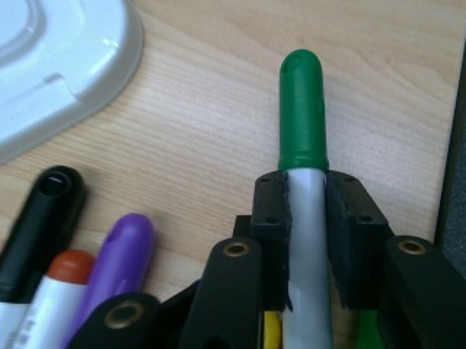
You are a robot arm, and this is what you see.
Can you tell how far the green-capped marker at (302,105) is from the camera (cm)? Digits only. 9.8
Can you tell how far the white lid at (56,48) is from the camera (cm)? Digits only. 13.7
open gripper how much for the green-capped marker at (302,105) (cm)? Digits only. 1.4
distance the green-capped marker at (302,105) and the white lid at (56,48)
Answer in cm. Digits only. 11.6
